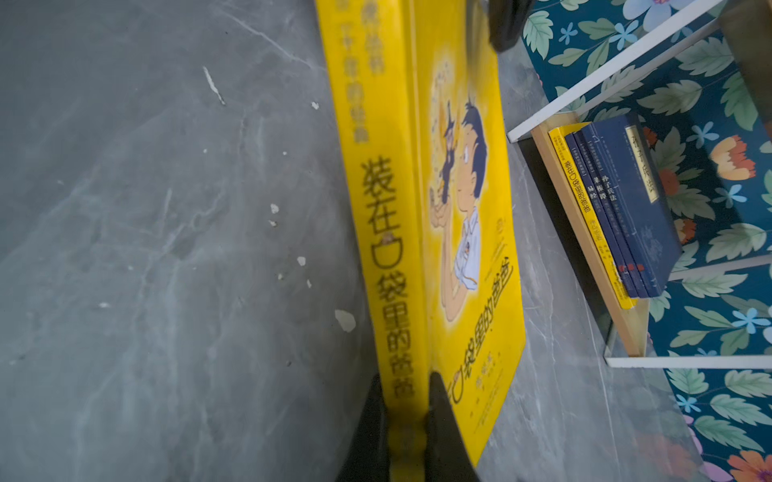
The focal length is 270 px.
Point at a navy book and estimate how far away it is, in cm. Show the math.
Position in the image: (620, 153)
Edges: (607, 119), (669, 275)
Span in the image = √((669 - 607)² + (275 - 119)²) = 168 px
Actual span ≈ 18.2 cm
Depth = focal length × actual span / span in the image = 270 × 18.2 / 168 = 29.2 cm
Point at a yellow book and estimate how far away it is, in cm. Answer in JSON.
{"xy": [462, 266], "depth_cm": 12.0}
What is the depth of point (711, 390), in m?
0.479
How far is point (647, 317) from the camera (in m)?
0.365
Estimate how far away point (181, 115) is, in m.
0.117
